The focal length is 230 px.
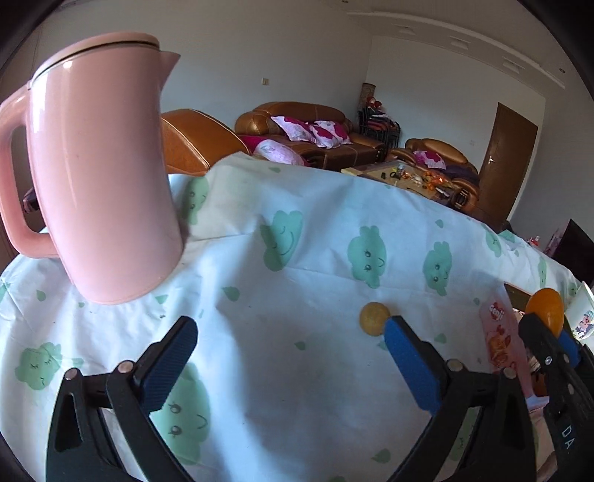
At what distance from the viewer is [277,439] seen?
3.93 inches

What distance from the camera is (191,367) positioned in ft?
0.40

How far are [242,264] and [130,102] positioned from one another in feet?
0.51

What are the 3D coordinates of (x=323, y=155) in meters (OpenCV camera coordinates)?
(0.322, -0.966, 2.073)

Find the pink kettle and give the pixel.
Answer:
(100,178)

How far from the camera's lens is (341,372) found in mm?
142

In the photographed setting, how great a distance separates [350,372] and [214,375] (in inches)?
3.67

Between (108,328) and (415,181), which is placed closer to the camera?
(108,328)

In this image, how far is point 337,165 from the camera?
228.0 cm

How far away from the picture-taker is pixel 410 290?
0.21 meters

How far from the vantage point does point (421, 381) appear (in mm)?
64

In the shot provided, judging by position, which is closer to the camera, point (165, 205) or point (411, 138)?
point (165, 205)

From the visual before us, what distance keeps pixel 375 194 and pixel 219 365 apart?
0.23 meters

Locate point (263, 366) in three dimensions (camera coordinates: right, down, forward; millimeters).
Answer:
(-18, 74, 137)

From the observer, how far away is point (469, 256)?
224mm

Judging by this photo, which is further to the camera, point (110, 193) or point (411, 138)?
point (411, 138)

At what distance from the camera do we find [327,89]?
2.85 m

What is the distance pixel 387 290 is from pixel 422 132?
4.39 metres
